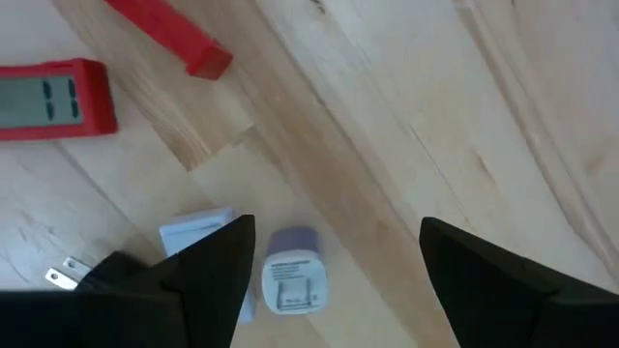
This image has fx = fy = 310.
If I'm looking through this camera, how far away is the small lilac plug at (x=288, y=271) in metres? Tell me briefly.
Its depth is about 0.143 metres.
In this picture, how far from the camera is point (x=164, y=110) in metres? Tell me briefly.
That's 0.158 metres.
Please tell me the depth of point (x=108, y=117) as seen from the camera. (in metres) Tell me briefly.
Approximately 0.153 metres.
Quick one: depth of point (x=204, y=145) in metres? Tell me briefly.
Approximately 0.163 metres.
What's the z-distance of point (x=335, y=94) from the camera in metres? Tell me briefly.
About 0.158 metres from the camera.
